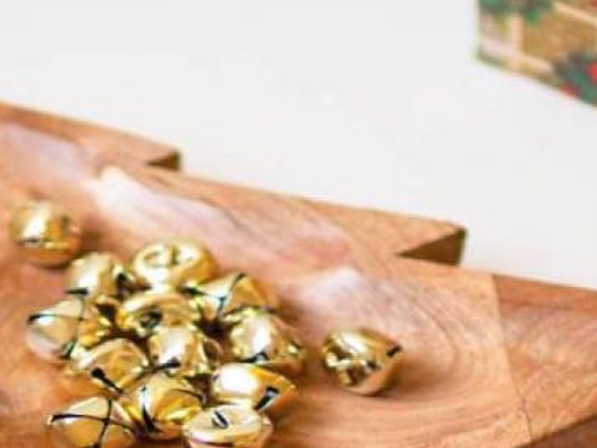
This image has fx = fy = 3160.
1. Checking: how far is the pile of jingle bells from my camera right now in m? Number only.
0.830
